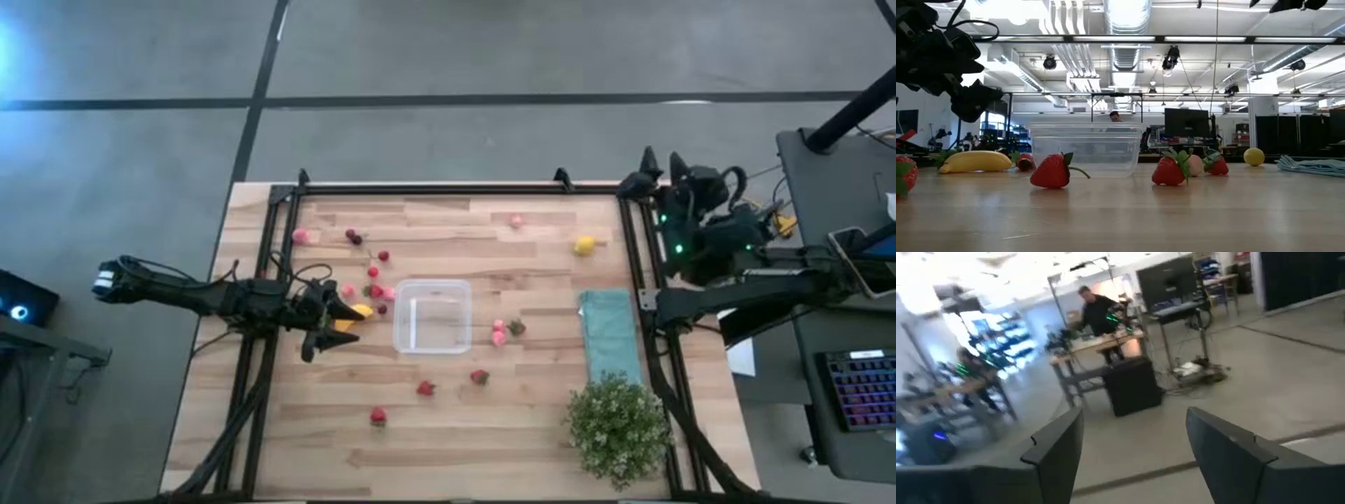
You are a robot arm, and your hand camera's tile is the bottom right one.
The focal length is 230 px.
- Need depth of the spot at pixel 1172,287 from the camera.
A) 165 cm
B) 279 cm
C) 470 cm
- B)
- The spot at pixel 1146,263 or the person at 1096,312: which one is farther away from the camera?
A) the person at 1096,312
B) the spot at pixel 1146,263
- B)
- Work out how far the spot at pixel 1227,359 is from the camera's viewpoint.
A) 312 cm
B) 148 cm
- A)
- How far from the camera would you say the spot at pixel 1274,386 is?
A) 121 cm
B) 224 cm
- B)
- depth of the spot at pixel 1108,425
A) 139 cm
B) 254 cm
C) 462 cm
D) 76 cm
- B)
